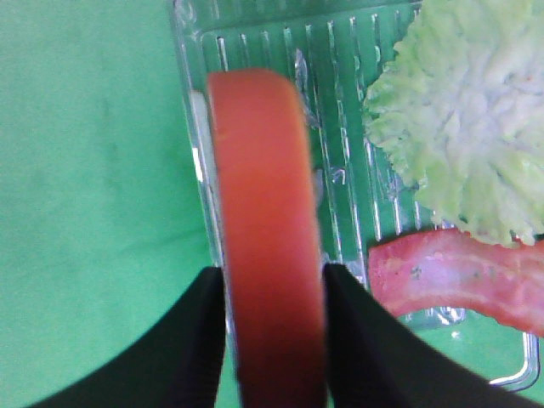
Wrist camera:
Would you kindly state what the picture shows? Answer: The picture shows a gripper at a long red-orange object above a clear ridged tray, with a pale frilly item and a pinkish-red piece nearby.
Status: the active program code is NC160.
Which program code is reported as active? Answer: The active program code is NC160.
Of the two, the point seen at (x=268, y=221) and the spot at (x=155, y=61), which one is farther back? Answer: The spot at (x=155, y=61)
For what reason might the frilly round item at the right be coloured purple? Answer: The frilly round item is pale green and whitish, not purple.
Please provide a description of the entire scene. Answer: Two dark gripper fingers are positioned on either side of a blurry, elongated red-orange object in the foreground. Behind it, a clear ridged tray rests on a green surface. A pale green, frilly round item and a pinkish-red piece lie at the right side of the tray.
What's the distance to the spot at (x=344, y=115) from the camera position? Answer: 21 centimeters
